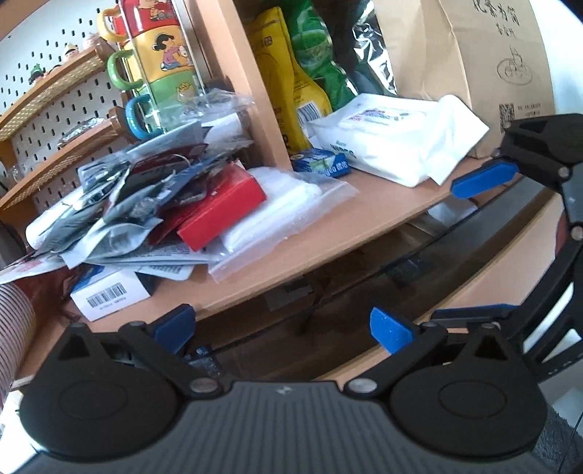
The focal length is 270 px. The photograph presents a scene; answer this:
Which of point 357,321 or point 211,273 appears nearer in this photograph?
point 211,273

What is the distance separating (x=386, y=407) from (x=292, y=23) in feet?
1.333

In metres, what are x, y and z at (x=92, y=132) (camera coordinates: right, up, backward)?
(-0.245, 0.139, -0.263)

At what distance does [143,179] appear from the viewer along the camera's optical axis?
0.194 m

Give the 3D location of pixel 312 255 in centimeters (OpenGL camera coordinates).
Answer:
(1.9, -0.9, -17.2)

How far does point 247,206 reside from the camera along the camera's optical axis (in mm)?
171

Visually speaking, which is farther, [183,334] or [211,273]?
[211,273]

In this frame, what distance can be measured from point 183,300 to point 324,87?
0.337 meters

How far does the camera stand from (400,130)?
21.3 cm

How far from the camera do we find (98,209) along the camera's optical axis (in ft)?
0.546

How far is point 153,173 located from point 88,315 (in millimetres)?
131

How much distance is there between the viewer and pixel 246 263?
0.181m

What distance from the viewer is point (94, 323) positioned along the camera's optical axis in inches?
6.85

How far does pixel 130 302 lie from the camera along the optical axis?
17.9cm

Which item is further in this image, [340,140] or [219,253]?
[340,140]

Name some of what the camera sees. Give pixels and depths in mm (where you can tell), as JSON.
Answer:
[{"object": "wooden counter", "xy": [328, 233], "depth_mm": 187}, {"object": "clear plastic bag", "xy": [277, 215]}, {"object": "white wrapped pack", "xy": [397, 142], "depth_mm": 197}, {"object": "small blue packet", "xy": [321, 164], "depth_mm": 270}, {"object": "drawer", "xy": [430, 288]}, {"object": "pegboard", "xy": [59, 116]}]

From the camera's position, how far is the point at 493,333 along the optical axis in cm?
7.6

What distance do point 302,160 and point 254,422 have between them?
0.284 meters
